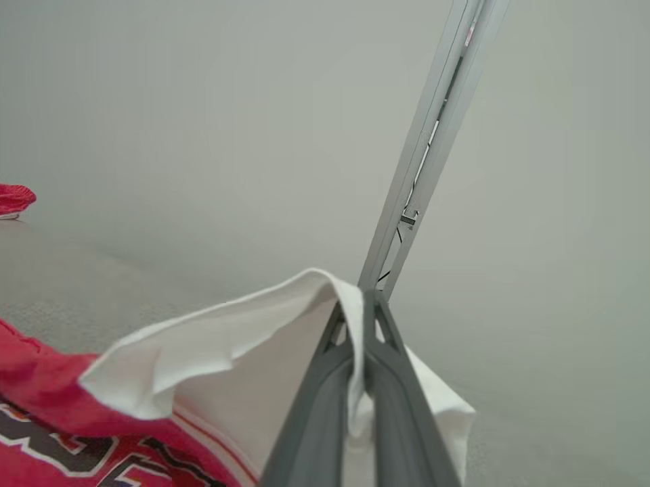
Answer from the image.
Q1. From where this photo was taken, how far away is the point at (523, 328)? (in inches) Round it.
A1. Approx. 22 in

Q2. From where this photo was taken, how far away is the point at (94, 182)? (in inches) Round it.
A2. Approx. 30 in

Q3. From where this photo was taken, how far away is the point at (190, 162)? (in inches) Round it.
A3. Approx. 26 in

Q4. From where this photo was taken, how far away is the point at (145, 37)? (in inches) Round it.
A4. Approx. 25 in

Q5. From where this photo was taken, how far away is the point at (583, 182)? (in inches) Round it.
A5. Approx. 19 in

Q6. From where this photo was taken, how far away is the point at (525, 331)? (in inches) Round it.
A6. Approx. 22 in

